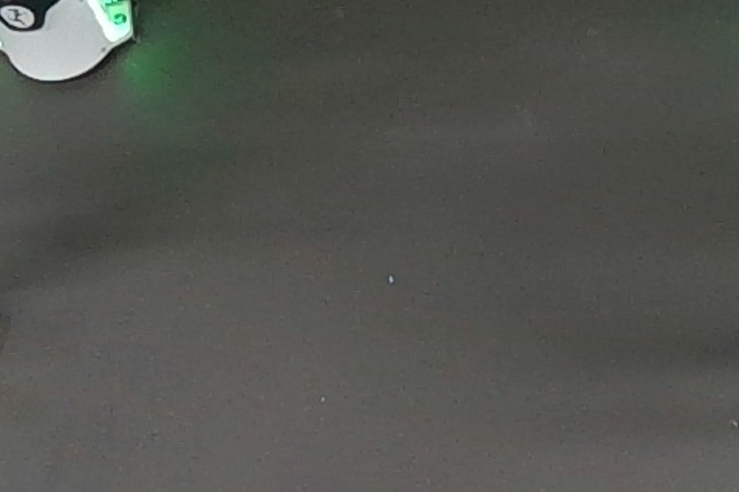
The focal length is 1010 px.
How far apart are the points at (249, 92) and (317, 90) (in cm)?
8.5
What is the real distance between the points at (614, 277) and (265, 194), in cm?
42.3
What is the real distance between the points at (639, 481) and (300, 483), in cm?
35.9
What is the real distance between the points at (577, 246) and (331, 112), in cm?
34.6
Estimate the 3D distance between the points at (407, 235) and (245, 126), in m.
0.253
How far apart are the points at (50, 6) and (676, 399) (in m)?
0.847
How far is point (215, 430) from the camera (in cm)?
110.0
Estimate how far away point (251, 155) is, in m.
1.216
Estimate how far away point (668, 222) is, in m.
1.162
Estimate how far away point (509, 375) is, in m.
1.109
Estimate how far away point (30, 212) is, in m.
1.207
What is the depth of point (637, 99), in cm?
122.4
